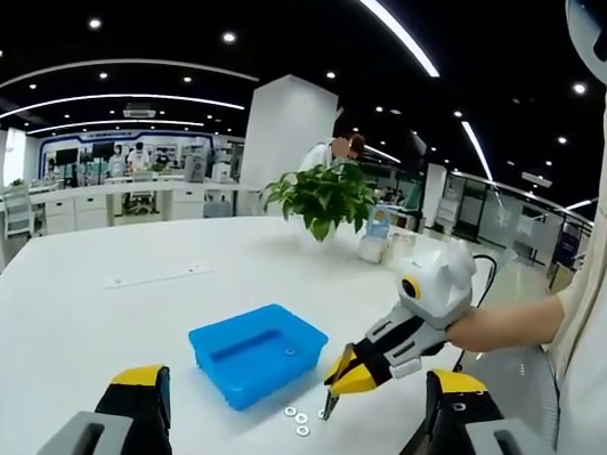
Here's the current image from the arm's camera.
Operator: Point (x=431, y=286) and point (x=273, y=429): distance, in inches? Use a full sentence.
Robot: The distance of point (x=431, y=286) from point (x=273, y=429) is about 9.2 inches.
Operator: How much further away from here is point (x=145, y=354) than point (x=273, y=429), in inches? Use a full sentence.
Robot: Depth-wise, point (x=145, y=354) exceeds point (x=273, y=429) by 2.6 inches.
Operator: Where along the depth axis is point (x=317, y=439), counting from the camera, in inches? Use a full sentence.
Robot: Point (x=317, y=439) sits 7.6 inches from the camera.
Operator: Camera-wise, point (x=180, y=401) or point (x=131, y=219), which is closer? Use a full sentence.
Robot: Of point (x=180, y=401) and point (x=131, y=219), the camera is closer to point (x=180, y=401).
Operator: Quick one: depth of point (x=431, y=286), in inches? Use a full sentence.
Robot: In camera coordinates, point (x=431, y=286) has a depth of 7.6 inches.
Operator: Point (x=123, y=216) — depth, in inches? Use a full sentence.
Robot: The range from the camera to point (x=123, y=216) is 135.5 inches.
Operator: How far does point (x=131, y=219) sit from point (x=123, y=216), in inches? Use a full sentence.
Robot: A string stretched from point (x=123, y=216) to point (x=131, y=219) would measure 13.2 inches.
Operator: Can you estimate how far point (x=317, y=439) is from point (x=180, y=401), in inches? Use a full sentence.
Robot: Point (x=180, y=401) and point (x=317, y=439) are 6.8 inches apart.
